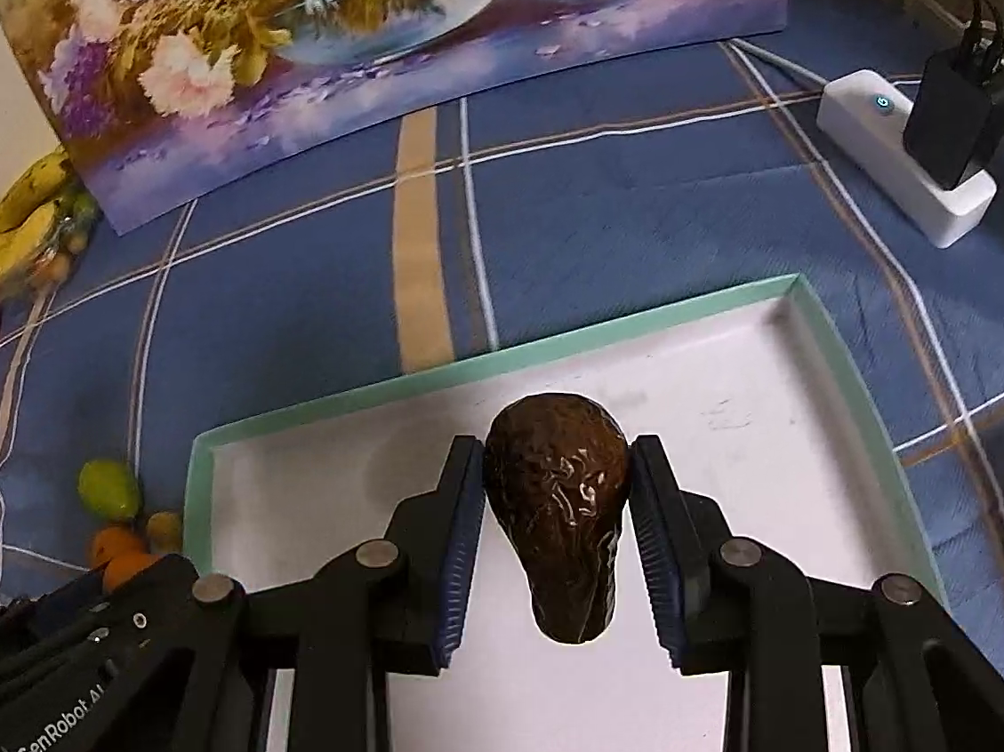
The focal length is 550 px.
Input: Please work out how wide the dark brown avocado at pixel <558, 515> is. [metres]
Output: Approximately 0.026 m.
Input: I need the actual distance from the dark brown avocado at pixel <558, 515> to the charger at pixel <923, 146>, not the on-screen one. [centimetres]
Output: I get 25.7 cm.
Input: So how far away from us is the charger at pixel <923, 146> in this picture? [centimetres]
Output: Around 22.3 cm.
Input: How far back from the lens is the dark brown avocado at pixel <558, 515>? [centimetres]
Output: I'd say 10.1 cm.
